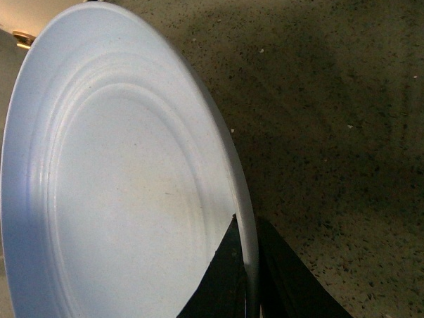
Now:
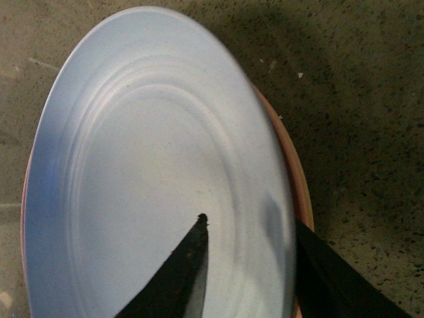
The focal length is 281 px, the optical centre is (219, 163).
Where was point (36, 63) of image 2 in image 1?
hidden
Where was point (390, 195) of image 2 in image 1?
[291, 212]
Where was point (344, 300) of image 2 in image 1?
on the gripper
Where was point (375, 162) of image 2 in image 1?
[281, 189]
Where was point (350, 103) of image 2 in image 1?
[264, 149]
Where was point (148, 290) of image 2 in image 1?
on the gripper
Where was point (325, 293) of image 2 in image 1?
on the gripper
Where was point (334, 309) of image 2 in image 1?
on the gripper
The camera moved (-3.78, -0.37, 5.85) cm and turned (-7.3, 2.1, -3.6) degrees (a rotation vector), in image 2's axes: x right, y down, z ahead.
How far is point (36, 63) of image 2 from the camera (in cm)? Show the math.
Match in image 1: hidden, so can't triangulate
Estimated depth ≈ 32.6 cm
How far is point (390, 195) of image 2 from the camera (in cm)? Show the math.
Match in image 1: (291, 212)
Lens distortion: small
With the camera's turn undone = (291, 212) rotated by (7.3, -2.1, 3.6) degrees = (277, 179)
Parallax in x = 277 - 390 = -113 px
Pixels from centre = 277 - 219 = 58 px
Depth = (focal length · move right - pixels from centre · move ahead) / parallax = (281 · (-3.78) - 58 · 5.85) / (-113) = (-1062.18 - 339.3) / (-113) = -1401.48 / (-113) = 12.4 cm
